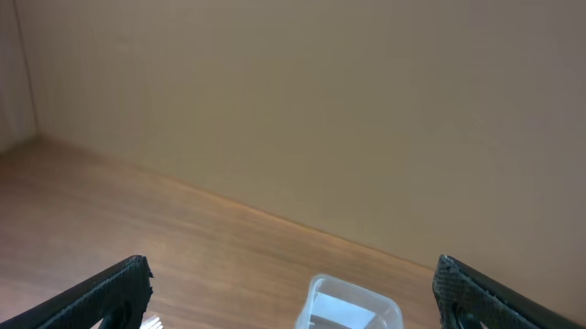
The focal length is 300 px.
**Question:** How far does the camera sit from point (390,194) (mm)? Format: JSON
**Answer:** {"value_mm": 538}

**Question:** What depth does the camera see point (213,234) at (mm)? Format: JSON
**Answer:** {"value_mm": 543}

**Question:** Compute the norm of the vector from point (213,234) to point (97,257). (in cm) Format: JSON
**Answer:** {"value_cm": 18.0}

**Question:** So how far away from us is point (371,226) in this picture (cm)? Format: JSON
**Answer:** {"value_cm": 58.8}

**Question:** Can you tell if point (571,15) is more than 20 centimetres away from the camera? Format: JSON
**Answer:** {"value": true}

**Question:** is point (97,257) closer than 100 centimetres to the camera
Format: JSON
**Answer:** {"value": true}

